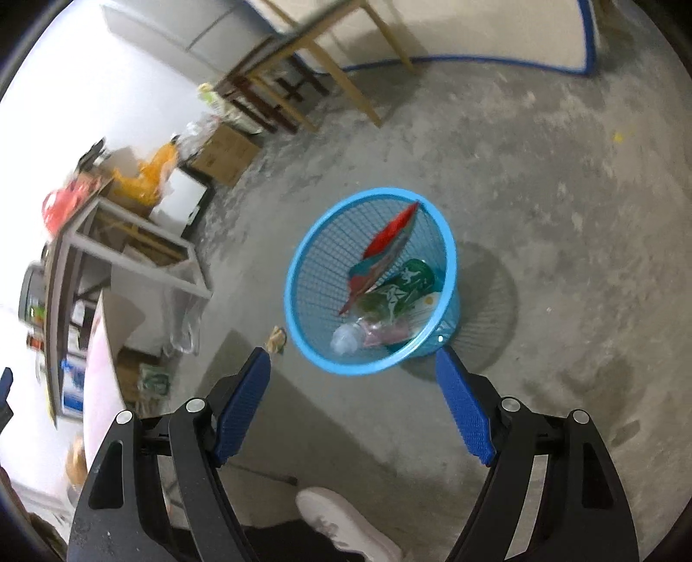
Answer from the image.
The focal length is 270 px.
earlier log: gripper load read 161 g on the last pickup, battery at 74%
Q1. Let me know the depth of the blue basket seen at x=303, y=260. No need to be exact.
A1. Around 0.41 metres.

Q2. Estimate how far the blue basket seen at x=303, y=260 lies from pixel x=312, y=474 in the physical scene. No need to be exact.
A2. Looks like 0.48 metres.

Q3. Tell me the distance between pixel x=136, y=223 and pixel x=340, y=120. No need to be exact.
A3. ~1.15 metres

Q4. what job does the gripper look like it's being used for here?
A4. picking up trash

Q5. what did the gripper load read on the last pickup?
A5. 161 g

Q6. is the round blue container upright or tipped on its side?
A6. upright

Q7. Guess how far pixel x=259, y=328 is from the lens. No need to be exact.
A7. Estimated at 0.75 metres.

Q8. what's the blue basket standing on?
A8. it's standing on the bare grey floor.

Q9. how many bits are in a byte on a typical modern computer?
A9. eight

